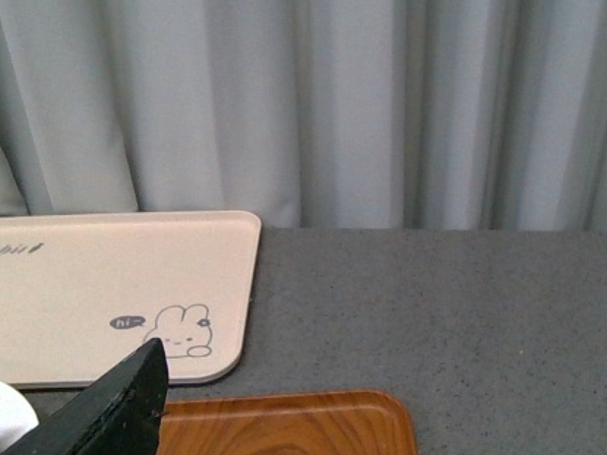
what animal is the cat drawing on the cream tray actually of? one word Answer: Rabbit
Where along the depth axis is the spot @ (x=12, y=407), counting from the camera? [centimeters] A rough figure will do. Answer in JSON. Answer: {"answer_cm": 44}
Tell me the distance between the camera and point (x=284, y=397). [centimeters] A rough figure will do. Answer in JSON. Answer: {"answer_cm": 45}
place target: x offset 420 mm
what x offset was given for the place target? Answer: The place target's x offset is 420 mm.
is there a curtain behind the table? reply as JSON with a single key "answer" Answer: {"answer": "yes"}
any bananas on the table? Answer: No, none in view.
